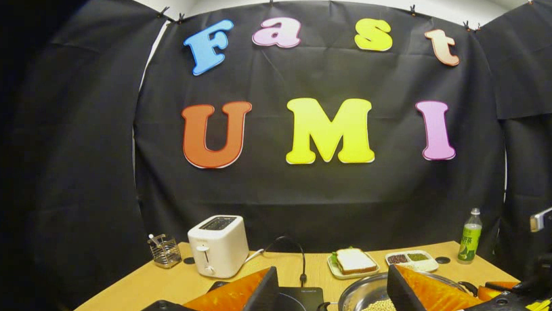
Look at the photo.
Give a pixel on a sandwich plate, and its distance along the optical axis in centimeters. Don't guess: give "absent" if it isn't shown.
<352, 261>, 49 cm
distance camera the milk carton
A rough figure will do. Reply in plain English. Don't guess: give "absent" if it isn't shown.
absent
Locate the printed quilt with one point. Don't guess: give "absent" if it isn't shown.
absent
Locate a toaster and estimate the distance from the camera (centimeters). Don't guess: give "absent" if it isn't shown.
<217, 244>, 50 cm
